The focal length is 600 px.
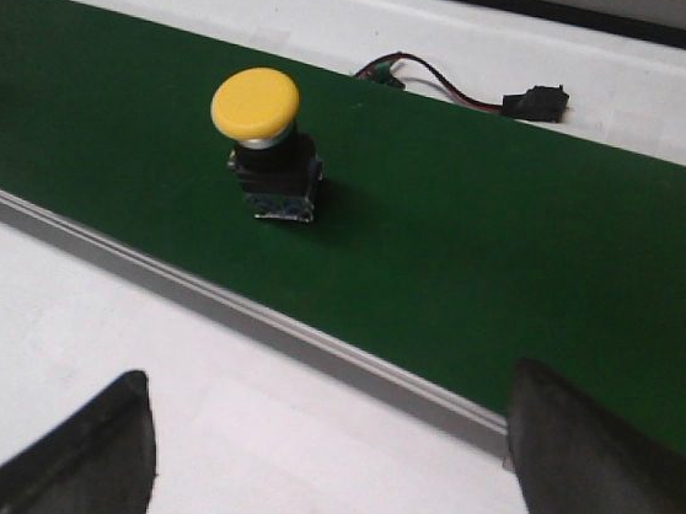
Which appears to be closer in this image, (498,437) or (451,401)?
(451,401)

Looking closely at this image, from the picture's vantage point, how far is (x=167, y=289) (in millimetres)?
378

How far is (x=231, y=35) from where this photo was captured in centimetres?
47.8

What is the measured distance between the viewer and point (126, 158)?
0.339 meters

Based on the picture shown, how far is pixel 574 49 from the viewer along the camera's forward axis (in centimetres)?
43.0

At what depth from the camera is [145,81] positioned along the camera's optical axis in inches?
14.43

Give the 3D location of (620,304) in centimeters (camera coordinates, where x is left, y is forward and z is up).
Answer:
(-11.9, 26.6, -2.0)

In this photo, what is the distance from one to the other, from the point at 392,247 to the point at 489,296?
0.051m

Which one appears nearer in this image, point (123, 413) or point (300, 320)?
point (123, 413)

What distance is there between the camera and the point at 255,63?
0.362m

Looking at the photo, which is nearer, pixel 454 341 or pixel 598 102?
pixel 454 341

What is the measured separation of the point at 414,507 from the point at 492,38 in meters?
0.324

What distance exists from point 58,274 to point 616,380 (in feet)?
1.083

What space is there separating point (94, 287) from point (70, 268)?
0.078 ft

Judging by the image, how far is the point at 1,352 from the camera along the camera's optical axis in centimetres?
36.9

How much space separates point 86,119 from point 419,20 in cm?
25.6

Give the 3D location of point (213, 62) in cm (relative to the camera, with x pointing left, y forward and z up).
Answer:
(7.9, 36.7, 11.9)

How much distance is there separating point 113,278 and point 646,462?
359 millimetres

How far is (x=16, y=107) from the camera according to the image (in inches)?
14.55

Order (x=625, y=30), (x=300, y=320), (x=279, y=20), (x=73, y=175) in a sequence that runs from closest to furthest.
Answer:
1. (x=300, y=320)
2. (x=73, y=175)
3. (x=625, y=30)
4. (x=279, y=20)

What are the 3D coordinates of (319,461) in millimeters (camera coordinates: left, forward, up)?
(13, 317, -106)

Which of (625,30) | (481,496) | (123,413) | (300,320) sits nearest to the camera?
(123,413)

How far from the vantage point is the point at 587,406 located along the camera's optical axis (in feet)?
0.309
